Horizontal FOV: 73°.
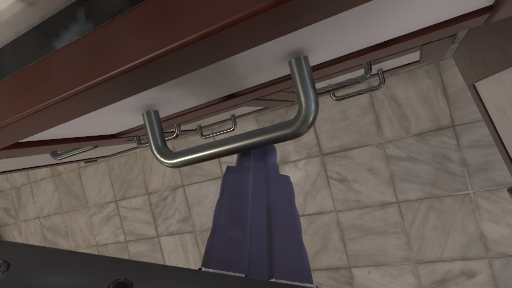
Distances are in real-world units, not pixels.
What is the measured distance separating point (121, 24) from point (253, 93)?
0.122 metres

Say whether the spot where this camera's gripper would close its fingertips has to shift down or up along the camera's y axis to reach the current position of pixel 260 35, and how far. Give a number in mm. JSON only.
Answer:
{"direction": "up", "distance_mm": 45}

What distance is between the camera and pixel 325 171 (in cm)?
88.4

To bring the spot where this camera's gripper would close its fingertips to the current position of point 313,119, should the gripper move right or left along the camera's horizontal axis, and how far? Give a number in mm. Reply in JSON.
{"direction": "right", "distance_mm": 28}

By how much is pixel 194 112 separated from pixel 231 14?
0.155 m

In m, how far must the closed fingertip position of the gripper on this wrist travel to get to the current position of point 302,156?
0.709

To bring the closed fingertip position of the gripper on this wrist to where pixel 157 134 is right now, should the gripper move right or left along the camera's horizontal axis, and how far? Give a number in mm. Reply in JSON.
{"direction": "left", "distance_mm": 57}

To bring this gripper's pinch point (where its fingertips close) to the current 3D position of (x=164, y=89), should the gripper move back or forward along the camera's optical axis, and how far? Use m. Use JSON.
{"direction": "back", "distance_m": 0.037}

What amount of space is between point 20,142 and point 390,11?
0.219 meters

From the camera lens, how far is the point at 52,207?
1.366 meters

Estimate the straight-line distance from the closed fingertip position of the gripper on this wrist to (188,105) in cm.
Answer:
6.3

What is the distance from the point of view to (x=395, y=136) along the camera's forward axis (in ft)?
2.639

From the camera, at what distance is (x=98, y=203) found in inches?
49.29

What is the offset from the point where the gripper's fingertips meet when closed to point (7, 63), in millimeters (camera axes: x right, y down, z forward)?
(-162, -62, 16)

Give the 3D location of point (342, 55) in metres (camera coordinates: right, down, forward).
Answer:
(0.049, -0.051, 0.196)

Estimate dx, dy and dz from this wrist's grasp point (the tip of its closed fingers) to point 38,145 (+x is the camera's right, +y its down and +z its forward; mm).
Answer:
(-141, -8, 15)

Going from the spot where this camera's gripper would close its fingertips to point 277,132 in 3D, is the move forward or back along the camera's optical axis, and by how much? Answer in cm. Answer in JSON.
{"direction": "back", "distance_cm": 4.1}

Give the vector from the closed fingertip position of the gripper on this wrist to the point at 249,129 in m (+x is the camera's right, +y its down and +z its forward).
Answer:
(-0.018, -0.050, 0.756)

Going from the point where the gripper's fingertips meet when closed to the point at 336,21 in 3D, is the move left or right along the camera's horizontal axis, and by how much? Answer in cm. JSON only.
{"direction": "right", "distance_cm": 3.1}

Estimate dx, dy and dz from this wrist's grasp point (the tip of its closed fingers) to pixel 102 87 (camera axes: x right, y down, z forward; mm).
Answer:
(-57, -30, -79)
